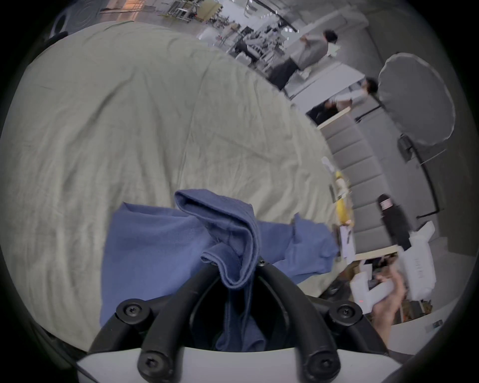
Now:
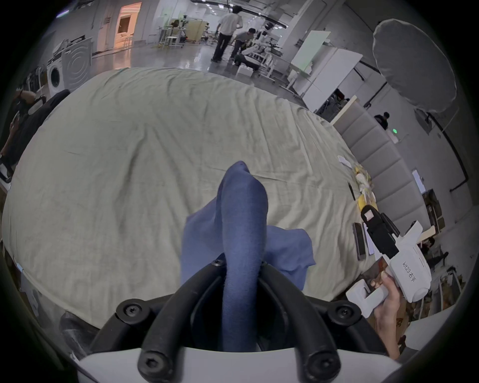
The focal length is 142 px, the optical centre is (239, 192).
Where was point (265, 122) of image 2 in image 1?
[262, 104]
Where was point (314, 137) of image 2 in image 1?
[304, 133]
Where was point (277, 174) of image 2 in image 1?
[270, 156]
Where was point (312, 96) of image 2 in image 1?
[302, 100]
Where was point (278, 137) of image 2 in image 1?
[273, 121]
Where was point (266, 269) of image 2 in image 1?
on the gripper
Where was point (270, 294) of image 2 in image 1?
on the gripper
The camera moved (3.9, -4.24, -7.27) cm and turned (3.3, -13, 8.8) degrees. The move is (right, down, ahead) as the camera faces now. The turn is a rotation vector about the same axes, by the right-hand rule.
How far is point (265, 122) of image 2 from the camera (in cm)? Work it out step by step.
Match in image 1: (262, 104)
Lens distortion: too large to triangulate
Estimated depth ≈ 56.3 cm
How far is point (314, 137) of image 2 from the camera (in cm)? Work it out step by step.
Match in image 1: (304, 133)
Lens distortion: too large to triangulate
Estimated depth ≈ 72.6 cm
